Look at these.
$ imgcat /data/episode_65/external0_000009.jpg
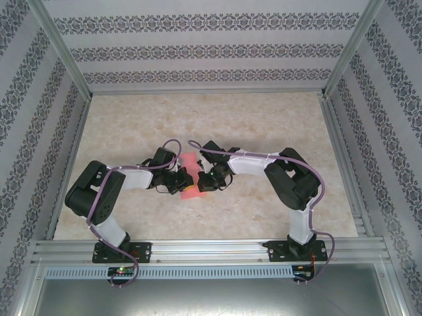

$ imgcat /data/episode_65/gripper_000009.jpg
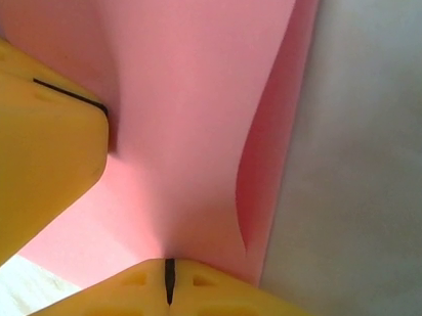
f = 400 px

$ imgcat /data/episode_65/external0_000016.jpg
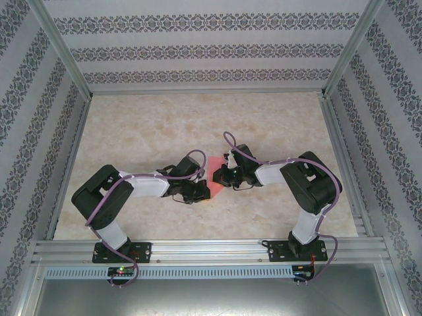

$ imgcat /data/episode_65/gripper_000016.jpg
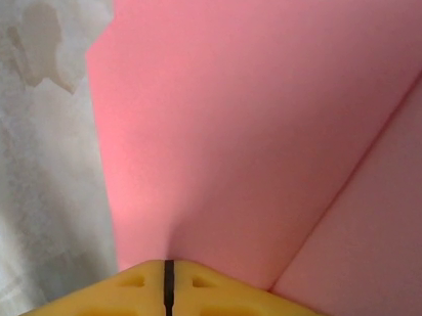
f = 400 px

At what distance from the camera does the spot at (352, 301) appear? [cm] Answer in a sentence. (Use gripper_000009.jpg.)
From where the picture was taken, the spot at (352, 301) is about 7.7cm away.
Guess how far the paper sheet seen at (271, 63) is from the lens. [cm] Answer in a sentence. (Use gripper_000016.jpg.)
Along the camera's viewing axis, the paper sheet seen at (271, 63) is 6.9cm out.
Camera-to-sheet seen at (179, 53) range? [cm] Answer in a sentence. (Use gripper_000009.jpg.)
The range from the camera to the sheet seen at (179, 53) is 7.0cm.
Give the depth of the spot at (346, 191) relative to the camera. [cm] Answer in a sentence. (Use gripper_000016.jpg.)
The spot at (346, 191) has a depth from the camera of 6.9cm.
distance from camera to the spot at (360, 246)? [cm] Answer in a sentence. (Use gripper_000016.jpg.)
The spot at (360, 246) is at a depth of 6.9cm.
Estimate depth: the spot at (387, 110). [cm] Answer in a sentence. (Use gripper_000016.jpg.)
Relative to the camera, the spot at (387, 110) sits at a depth of 6.1cm.
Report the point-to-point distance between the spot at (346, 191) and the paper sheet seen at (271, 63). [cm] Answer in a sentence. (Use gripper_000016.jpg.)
A straight line from the spot at (346, 191) to the paper sheet seen at (271, 63) would be 2.4cm long.
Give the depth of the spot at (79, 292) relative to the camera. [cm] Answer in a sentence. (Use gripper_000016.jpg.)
Judging by eye, the spot at (79, 292) is 7.4cm from the camera.
